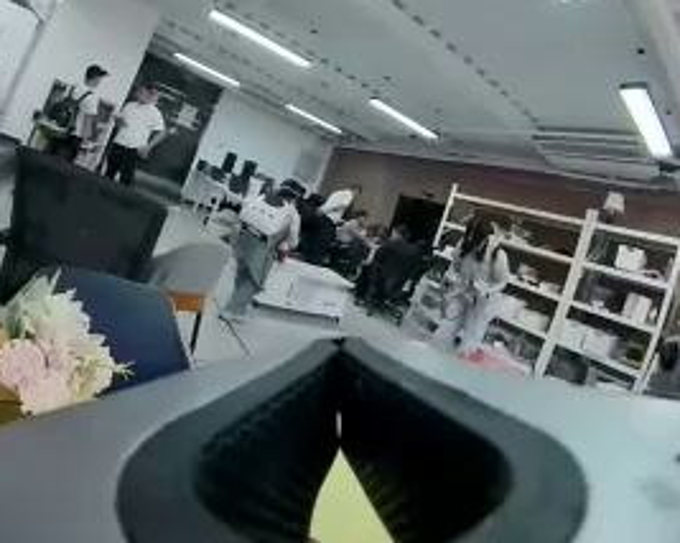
> Distance of the spot at pixel (342,31) relative to the spot at pixel (508,131)? Measure in m.
approximately 2.36 meters
> Relative to the camera, is the spot at pixel (250,309) farther off than the spot at pixel (508,131)?
nope
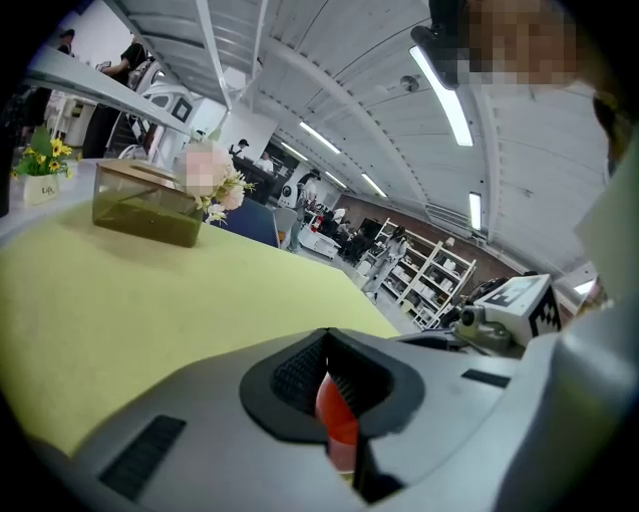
> Distance of the spot at pixel (354,194) relative to the spot at pixel (426,170)? Measure in m.
approximately 3.16 meters
> Relative to the camera, is the spot at pixel (426,170) farther off than the spot at pixel (255,204)?
yep
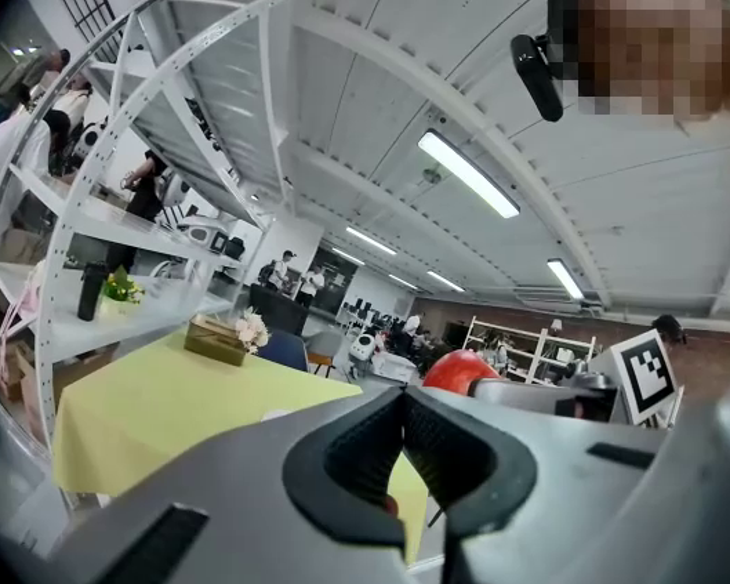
> Distance of the spot at pixel (393,152) relative to the spot at pixel (531,269)? Measure in m.
approximately 3.08 meters
> Relative to the camera, is the spot at pixel (565,355) farther off than the spot at pixel (293,348)?
yep
